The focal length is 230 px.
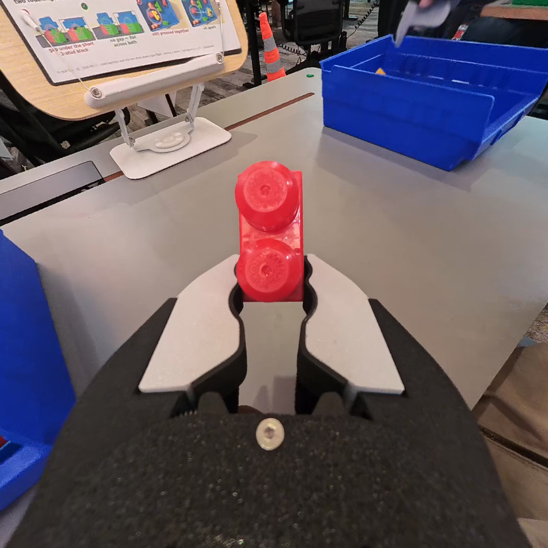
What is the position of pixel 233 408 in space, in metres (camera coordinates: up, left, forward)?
(-0.115, 0.034, 0.196)

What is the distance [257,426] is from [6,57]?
47.7 cm

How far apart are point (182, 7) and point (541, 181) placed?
577mm

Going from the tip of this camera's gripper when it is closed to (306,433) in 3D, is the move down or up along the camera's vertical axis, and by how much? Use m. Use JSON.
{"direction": "down", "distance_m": 0.044}

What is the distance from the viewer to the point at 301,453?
4.6 centimetres

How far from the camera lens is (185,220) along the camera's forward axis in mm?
344

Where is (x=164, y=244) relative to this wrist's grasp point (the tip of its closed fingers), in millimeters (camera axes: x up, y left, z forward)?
(31, 150, 174)

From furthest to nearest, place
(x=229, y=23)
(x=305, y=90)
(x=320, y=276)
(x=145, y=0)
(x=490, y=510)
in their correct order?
(x=305, y=90), (x=229, y=23), (x=145, y=0), (x=320, y=276), (x=490, y=510)

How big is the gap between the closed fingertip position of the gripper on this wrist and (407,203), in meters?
0.277

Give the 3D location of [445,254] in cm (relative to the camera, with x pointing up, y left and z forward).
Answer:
(2.3, -20.1, 26.9)

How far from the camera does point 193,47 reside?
35.5 centimetres

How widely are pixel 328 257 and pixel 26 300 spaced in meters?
0.321

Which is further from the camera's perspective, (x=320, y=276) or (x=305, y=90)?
(x=305, y=90)

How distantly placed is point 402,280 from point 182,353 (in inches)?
9.88

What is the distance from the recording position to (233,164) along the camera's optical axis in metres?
0.424

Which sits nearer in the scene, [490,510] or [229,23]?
[490,510]

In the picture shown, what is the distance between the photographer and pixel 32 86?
28.4 centimetres

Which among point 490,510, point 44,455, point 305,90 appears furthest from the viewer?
point 305,90

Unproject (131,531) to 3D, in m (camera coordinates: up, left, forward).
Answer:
(-0.042, 0.023, 0.037)

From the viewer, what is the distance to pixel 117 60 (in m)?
0.315

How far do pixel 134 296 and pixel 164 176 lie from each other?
256 mm

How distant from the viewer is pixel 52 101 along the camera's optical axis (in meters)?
0.296

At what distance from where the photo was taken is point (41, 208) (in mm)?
408

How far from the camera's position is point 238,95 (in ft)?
2.072

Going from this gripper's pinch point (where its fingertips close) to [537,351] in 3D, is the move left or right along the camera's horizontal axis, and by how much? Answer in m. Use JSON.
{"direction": "right", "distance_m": 0.270}

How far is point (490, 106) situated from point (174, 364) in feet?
1.380

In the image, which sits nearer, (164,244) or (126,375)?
(126,375)
